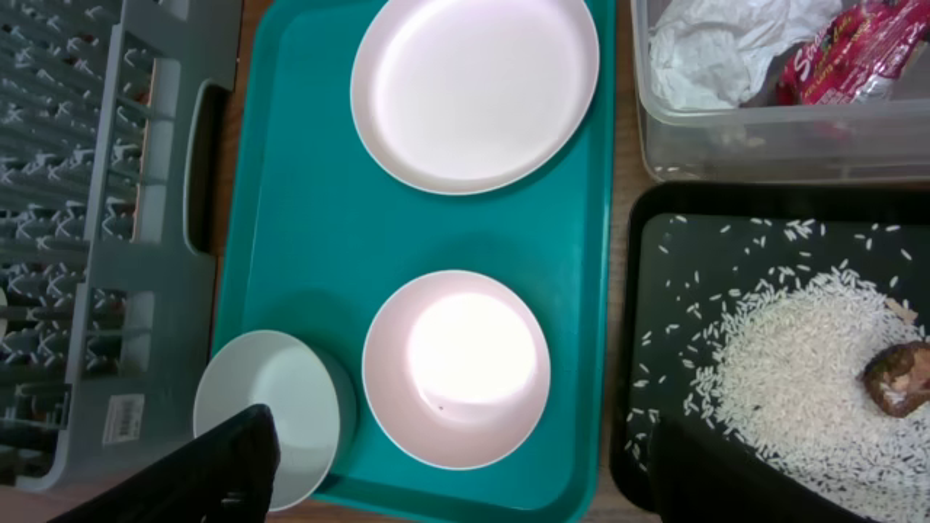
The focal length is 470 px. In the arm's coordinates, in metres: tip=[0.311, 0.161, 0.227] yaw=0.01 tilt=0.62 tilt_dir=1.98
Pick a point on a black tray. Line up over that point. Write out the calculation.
Black tray: pixel (847, 208)
Spot straight below the gripper: (554, 356)
Offset right in the image ≈ 0.173 m
Offset up in the image ≈ 0.089 m
Image right, in the arm's axes = (cos(yaw), sin(yaw)) = (cos(0.01), sin(0.01)) = (1.000, 0.010)
Image up, in the arm's axes = (-sin(yaw), cos(yaw)) = (-0.010, 1.000)
Move = offset right × image right + offset up × image up = 0.173 × (1.000, 0.010) + 0.089 × (-0.010, 1.000) = (0.172, 0.091) m
Goal = tip + move = (0.311, 0.161) + (0.172, 0.091) = (0.483, 0.252) m
Length of the move = √(0.172² + 0.091²) = 0.195 m
Lined up before moving (within 0.02 m)? 0.195 ≥ 0.02, so no
